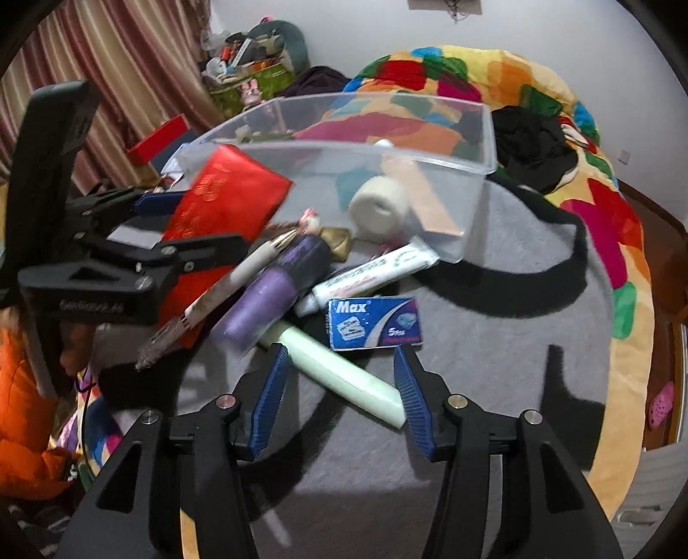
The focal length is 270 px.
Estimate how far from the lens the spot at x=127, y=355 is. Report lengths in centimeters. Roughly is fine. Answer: 15 cm
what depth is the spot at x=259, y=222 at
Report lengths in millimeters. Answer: 145 mm
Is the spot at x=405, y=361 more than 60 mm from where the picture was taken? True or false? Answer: True
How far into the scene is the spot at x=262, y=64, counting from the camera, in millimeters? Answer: 1227 mm
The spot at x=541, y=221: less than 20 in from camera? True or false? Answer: True
